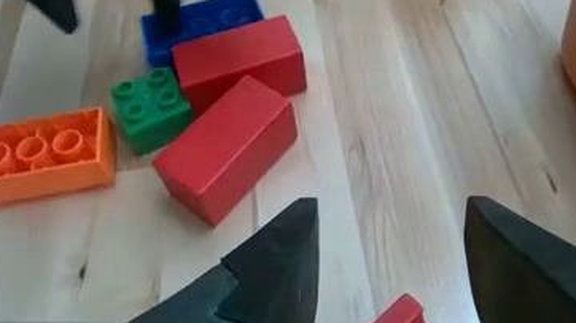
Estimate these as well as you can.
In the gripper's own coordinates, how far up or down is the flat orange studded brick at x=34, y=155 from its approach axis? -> The gripper should go 3.5 cm down.
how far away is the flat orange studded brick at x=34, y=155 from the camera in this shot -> It's 23.5 cm away.
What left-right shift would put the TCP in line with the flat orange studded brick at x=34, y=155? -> 15.1 cm to the left.
